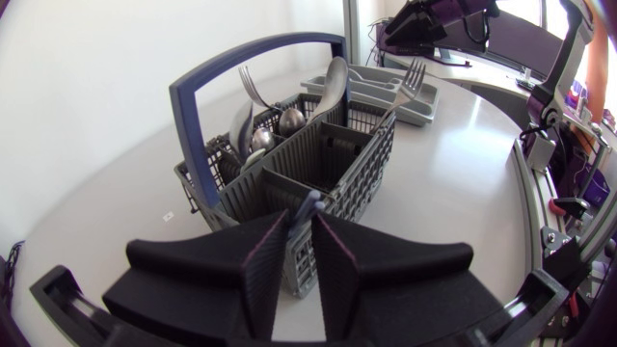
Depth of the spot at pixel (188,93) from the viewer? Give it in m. about 0.109m
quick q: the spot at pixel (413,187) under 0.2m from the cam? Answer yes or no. no
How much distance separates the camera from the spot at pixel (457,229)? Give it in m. about 0.224m
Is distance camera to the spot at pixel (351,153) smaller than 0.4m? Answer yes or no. yes
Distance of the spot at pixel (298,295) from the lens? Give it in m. about 0.181m
